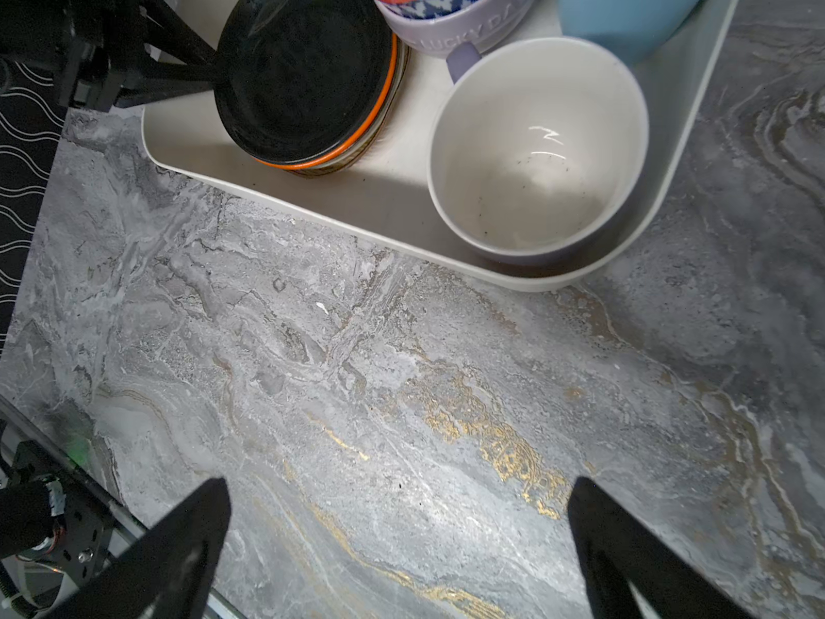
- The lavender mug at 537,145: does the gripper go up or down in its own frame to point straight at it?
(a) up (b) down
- (a)
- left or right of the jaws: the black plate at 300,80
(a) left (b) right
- (a)
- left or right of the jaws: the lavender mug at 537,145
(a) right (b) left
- (a)
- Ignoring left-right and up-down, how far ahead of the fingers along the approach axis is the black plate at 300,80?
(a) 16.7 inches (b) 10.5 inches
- (b)
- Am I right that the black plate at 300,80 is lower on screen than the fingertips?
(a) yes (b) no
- (b)
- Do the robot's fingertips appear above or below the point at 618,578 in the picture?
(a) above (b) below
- (a)
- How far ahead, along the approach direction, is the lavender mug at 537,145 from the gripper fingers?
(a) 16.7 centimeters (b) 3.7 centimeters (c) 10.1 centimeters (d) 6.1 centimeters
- (a)
